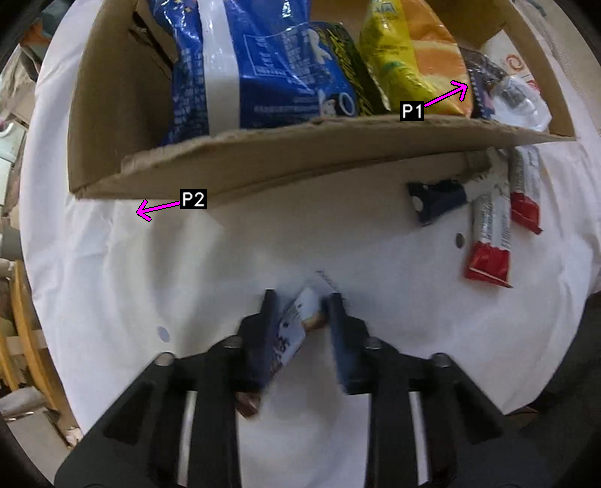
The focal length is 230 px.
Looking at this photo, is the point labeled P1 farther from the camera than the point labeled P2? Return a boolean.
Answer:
False
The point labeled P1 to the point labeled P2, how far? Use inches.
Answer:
7.9 in.
